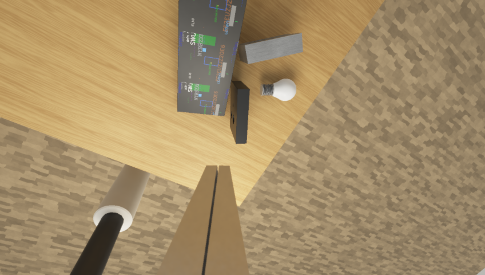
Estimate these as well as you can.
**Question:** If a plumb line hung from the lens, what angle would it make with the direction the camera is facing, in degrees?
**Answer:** About 26°.

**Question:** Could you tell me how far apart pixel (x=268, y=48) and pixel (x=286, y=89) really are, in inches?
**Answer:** About 4.1 inches.

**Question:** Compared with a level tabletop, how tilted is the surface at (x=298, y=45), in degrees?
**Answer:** About 0°.

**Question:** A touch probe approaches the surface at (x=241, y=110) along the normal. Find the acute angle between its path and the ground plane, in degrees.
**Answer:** About 90°.

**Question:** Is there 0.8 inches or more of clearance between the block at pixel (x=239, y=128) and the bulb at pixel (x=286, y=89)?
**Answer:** Yes.

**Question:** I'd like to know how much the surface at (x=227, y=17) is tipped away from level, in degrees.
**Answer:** About 20°.

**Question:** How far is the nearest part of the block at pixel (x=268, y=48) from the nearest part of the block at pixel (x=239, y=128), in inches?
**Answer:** About 1.7 inches.

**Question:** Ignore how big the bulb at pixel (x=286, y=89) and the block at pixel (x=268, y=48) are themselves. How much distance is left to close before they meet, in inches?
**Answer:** About 2.1 inches.

